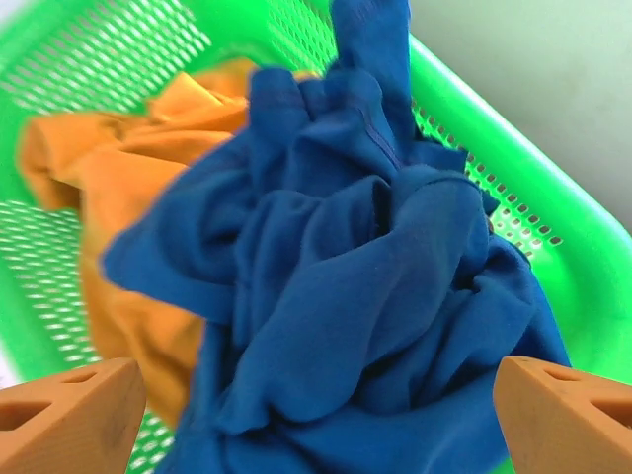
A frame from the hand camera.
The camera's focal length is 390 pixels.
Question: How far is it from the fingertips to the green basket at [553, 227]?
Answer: roughly 6.1 in

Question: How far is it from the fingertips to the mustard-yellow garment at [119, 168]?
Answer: roughly 7.2 in

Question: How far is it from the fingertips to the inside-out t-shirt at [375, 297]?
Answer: roughly 1.5 in

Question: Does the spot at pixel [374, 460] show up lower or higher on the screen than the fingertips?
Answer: lower

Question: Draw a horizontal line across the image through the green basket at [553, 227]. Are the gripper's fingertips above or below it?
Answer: below

